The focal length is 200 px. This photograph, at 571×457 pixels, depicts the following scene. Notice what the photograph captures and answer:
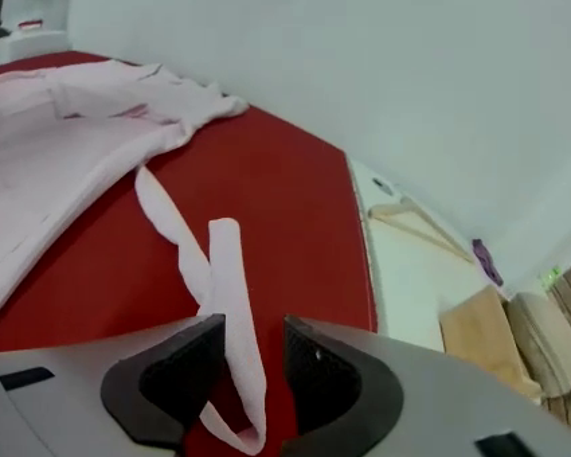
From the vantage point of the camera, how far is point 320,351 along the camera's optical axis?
76mm

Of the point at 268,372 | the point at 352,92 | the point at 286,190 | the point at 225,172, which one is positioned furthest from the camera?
the point at 352,92

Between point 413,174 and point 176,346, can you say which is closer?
point 176,346

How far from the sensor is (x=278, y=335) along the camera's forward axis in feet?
0.449

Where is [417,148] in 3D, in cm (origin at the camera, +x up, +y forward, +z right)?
(22.1, 52.5, 38.6)

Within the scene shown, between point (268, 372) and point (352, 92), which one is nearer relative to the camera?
point (268, 372)

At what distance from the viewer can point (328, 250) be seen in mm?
228

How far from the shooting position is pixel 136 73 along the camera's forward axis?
354 mm

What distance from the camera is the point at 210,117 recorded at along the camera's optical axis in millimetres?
300

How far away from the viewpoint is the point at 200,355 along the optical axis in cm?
8.0

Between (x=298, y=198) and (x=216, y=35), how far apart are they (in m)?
0.546

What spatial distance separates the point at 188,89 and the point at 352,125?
449mm

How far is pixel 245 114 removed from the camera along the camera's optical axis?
42.5cm

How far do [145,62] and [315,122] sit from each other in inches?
23.63

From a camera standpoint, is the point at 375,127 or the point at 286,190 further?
the point at 375,127

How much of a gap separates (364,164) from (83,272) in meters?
0.636

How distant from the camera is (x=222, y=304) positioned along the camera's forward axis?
0.136 meters

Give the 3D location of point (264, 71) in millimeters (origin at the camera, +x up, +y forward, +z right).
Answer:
(425, 462, -44)

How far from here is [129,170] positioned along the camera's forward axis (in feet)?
0.495

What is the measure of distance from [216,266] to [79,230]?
0.369ft

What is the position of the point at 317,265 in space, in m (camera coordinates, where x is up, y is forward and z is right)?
(-0.037, 0.204, 0.033)

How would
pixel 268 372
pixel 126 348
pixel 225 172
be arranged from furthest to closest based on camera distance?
1. pixel 225 172
2. pixel 268 372
3. pixel 126 348

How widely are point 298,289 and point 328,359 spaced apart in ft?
0.336
